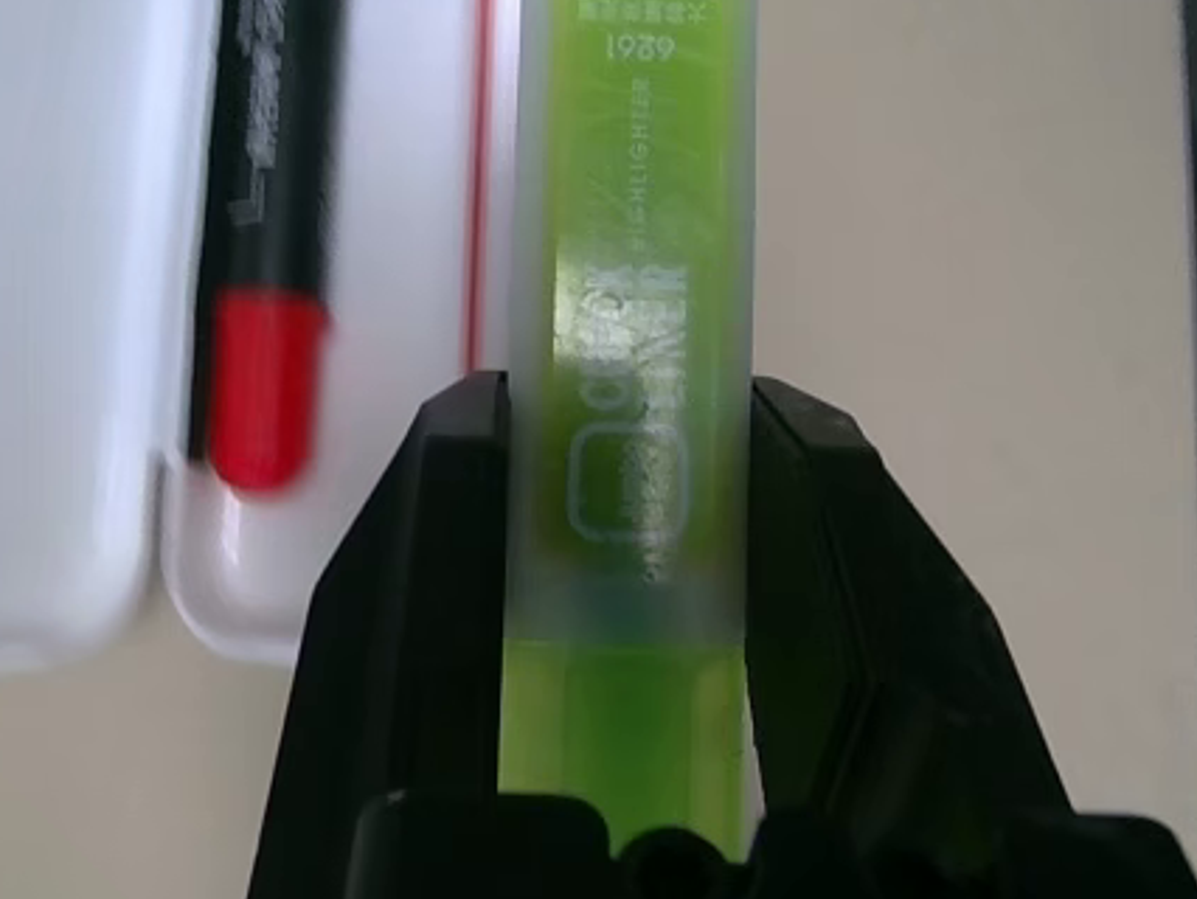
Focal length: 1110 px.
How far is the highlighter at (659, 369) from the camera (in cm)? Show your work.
Actual size ≈ 2.5 cm
Opposite edges: (507, 369), (748, 369)
Size in pixels = 748 − 507 = 241 px
Depth = focal length × actual size ÷ size in pixels = 1110 × 2.5 ÷ 241 = 11.5 cm
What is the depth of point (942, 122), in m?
0.185
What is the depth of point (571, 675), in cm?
11.0
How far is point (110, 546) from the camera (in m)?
0.178
